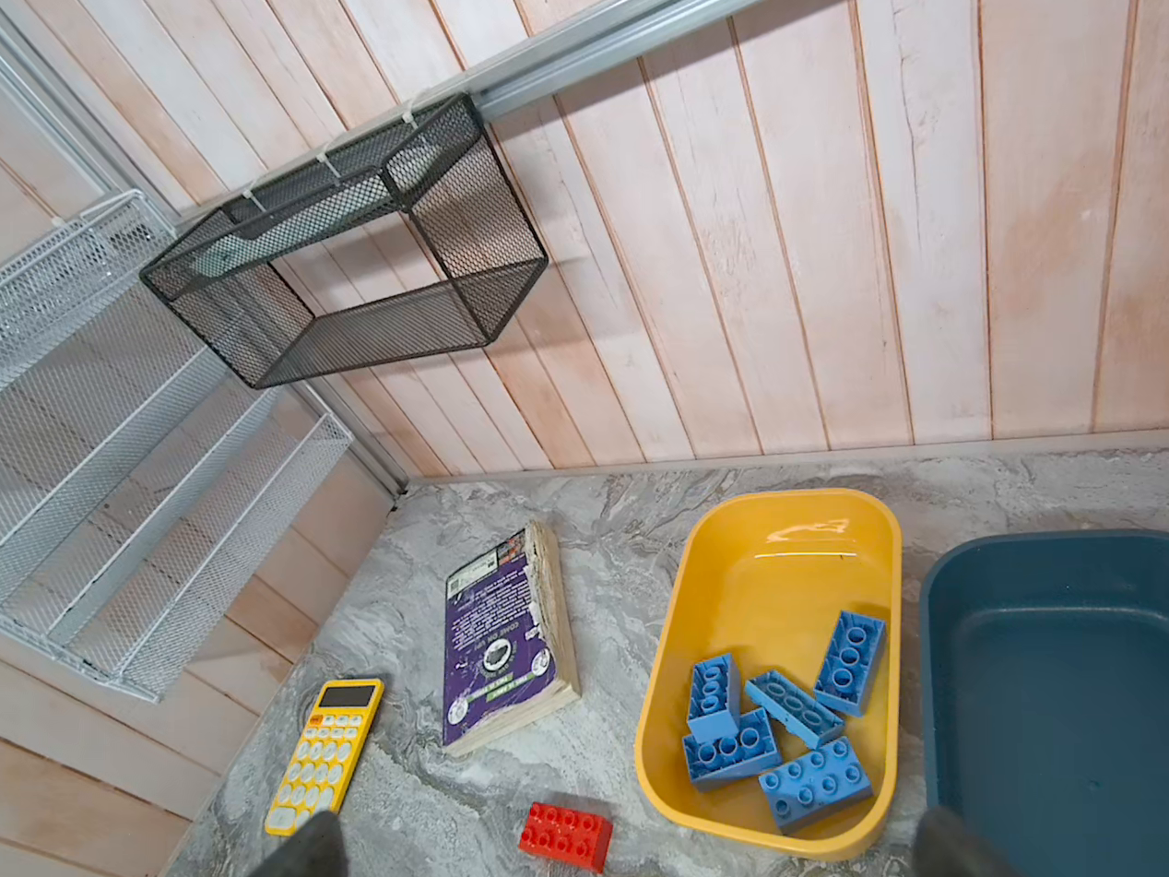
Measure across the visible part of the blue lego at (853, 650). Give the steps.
Physical size ≈ 7.1 cm
Opposite edges: (835, 710), (864, 615)
Apparent size = √((864 - 835)² + (710 - 615)²) = 99 px
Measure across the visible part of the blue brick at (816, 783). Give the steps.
Physical size ≈ 6.3 cm
Opposite edges: (769, 805), (861, 764)
Apparent size = √((861 - 769)² + (805 - 764)²) = 101 px
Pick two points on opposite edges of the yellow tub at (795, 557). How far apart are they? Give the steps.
Physical size ≈ 16.9 cm
Opposite edges: (663, 632), (898, 691)
Apparent size = √((898 - 663)² + (691 - 632)²) = 242 px
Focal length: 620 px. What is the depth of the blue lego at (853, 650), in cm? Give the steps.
Depth = focal length · physical size / apparent size = 620 · 7.1 / 99 = 44.5 cm
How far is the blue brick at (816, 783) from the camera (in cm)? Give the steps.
Depth = focal length · physical size / apparent size = 620 · 6.3 / 101 = 38.7 cm
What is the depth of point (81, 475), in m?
0.55
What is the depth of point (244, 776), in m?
0.65
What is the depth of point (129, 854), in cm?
66.2
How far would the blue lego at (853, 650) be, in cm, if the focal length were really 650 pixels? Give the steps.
Depth = focal length · physical size / apparent size = 650 · 7.1 / 99 = 46.6 cm
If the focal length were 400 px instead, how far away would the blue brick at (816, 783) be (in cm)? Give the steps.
Depth = focal length · physical size / apparent size = 400 · 6.3 / 101 = 25.0 cm
